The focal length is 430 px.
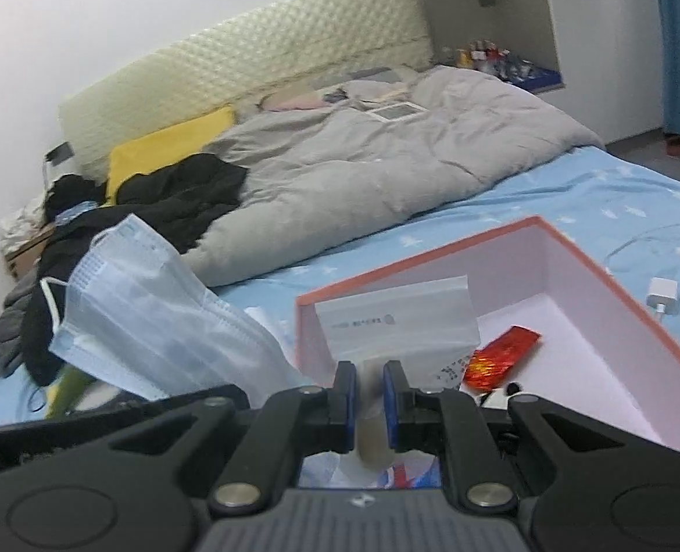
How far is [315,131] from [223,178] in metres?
0.293

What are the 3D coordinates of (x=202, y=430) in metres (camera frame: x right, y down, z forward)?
(-0.026, 0.029, 0.075)

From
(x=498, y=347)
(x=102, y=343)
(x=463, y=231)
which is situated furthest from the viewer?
(x=463, y=231)

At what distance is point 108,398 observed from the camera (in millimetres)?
494

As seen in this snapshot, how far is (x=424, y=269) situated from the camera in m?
0.482

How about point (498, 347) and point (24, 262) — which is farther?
point (24, 262)

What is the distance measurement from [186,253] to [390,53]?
58.41 inches

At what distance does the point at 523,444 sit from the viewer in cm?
7.6

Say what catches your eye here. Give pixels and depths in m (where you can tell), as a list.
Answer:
- grey duvet (387, 169): 0.762 m
- small clear zip bag (398, 321)
- red foil packet (504, 352): 0.437 m

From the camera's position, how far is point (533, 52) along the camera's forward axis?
64.22 inches

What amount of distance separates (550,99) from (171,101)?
1.676 meters

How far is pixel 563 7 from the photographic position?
1.353m

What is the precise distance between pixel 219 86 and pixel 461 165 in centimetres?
140.4

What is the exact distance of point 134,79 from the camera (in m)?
1.673

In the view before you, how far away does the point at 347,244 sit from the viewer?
2.464 ft

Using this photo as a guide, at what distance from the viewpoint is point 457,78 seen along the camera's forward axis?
115.7 cm

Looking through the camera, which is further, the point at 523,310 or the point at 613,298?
the point at 523,310

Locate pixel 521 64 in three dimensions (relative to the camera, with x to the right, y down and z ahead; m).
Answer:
(0.793, -0.940, 1.633)
